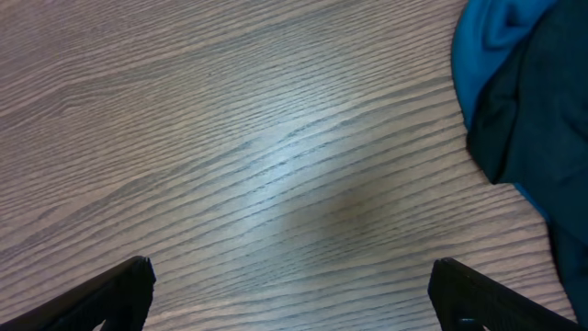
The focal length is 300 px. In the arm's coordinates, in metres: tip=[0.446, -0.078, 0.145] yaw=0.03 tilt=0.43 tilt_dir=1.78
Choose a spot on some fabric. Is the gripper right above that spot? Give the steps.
Fabric: pixel (527, 137)
Going straight down, the gripper lands at: (306, 205)
Offset right in the image ≈ 0.158 m
Offset up in the image ≈ 0.054 m
Image right, in the arm's axes = (cos(yaw), sin(yaw)) = (cos(0.03), sin(0.03)) = (1.000, 0.030)
Image up, in the arm's axes = (-sin(yaw), cos(yaw)) = (-0.030, 1.000)
Move = offset right × image right + offset up × image up = 0.158 × (1.000, 0.030) + 0.054 × (-0.030, 1.000) = (0.156, 0.059) m
Target = tip + move = (0.446, -0.078) + (0.156, 0.059) = (0.602, -0.019) m
Length of the move = √(0.156² + 0.059²) = 0.167 m
Lined up (within 0.02 m)? 0.167 ≥ 0.02, so no
